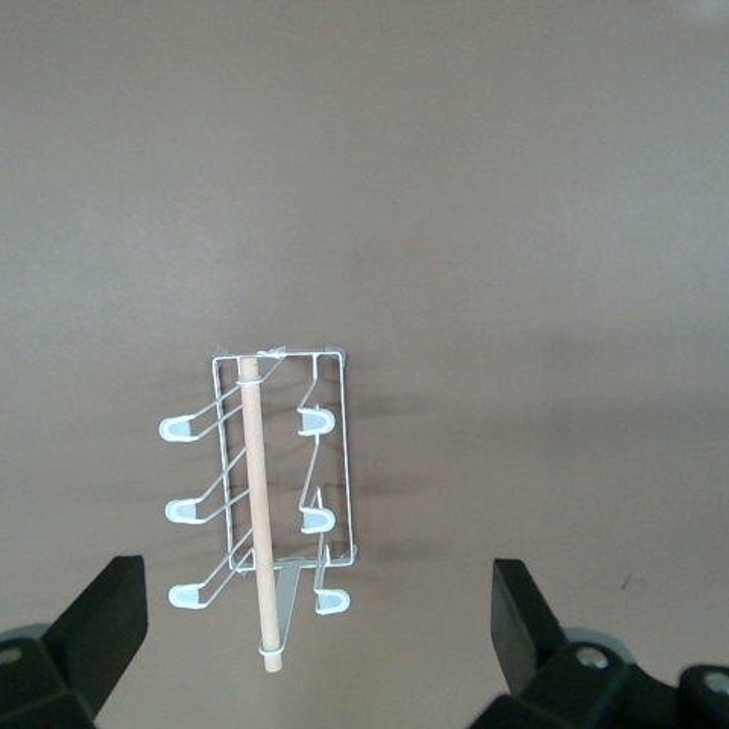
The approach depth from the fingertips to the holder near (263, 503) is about 275 mm.
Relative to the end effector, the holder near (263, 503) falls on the left.
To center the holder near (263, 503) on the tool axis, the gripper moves 60 mm to the left and 62 mm down.
